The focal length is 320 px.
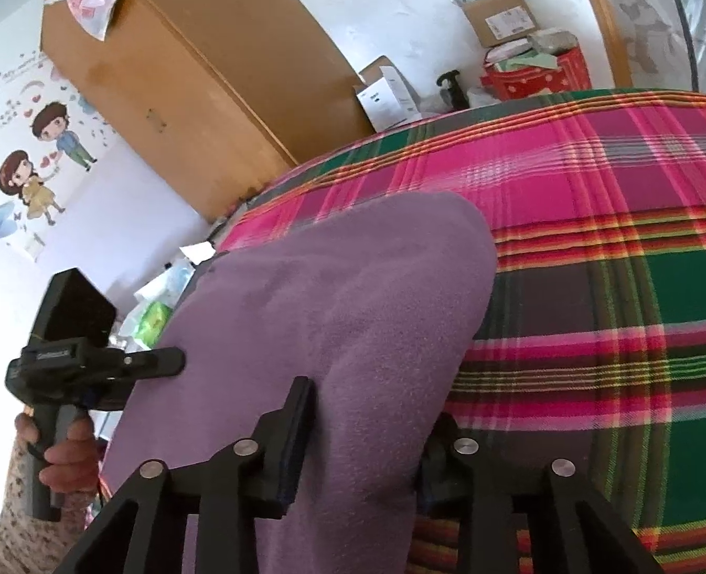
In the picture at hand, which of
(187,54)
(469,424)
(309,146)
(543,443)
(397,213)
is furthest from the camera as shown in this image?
(309,146)

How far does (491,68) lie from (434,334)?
985 millimetres

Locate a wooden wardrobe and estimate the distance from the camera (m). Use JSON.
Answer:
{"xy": [178, 88], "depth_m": 0.799}

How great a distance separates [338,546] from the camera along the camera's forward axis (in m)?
0.073

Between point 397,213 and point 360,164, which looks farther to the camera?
point 360,164

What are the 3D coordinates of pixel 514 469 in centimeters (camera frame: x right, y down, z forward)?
(4.3, 4.9, 6.9)

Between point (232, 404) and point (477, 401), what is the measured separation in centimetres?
11.8

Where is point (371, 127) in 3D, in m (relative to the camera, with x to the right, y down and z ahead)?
(0.074, -0.660, 1.215)

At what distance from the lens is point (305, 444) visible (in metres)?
0.091

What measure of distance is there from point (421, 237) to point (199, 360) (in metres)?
0.144

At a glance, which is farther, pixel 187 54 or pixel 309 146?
pixel 309 146

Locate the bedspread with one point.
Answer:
[676,256]

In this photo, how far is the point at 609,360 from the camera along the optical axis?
94 millimetres

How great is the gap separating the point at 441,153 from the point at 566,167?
4.57 inches

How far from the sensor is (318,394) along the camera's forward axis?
10.7cm

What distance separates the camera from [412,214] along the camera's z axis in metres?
0.146

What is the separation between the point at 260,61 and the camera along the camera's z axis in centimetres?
82.5

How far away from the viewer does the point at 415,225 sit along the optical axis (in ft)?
0.463

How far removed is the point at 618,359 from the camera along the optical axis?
0.303 feet
